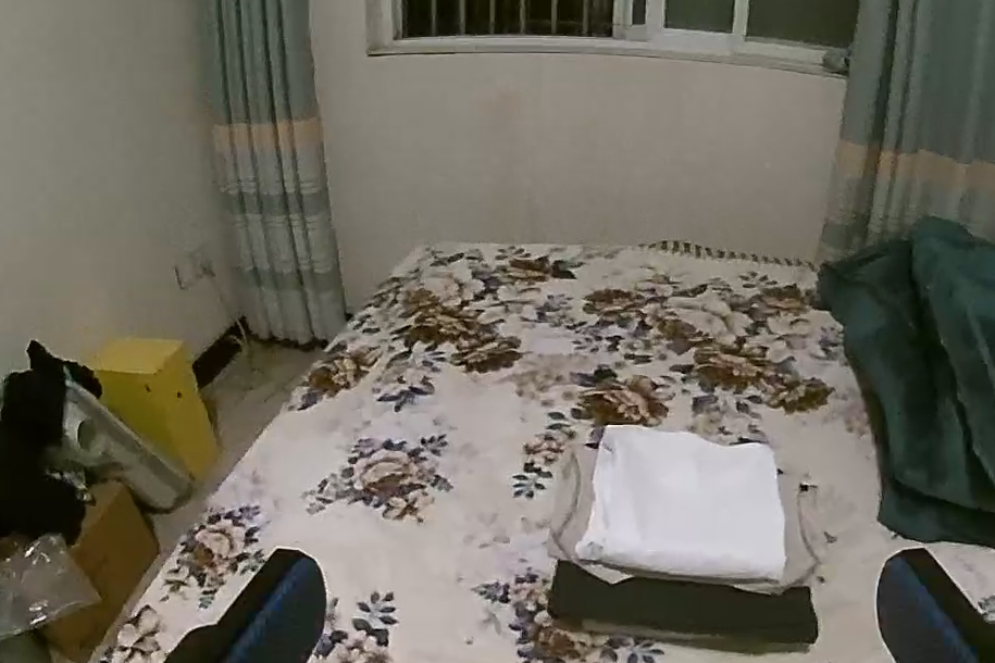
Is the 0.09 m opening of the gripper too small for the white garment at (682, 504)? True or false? True
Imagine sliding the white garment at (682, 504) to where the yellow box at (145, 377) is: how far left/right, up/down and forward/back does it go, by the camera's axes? 1.162 m left, 0.105 m up and 0.594 m forward
